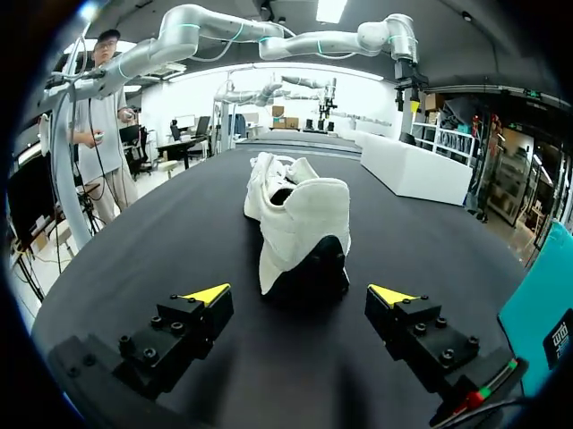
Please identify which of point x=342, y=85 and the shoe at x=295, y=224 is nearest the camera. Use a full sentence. When point x=342, y=85 and the shoe at x=295, y=224 are compared by distance to the camera, the closer is the shoe at x=295, y=224.
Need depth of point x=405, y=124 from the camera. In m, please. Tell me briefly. Point x=405, y=124 is at a depth of 3.86 meters.
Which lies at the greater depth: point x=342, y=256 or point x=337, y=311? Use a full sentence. Of point x=342, y=256 and point x=337, y=311, the more remote from the camera is point x=337, y=311.
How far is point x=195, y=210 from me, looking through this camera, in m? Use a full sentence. From the viewpoint of this photo, point x=195, y=210 is 0.32 meters away.
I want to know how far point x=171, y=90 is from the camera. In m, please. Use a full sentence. Relative to the camera, point x=171, y=90 sits at a depth of 3.55 meters.
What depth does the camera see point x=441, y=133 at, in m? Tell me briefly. Along the camera's viewing axis, point x=441, y=133 is 2.72 meters out.
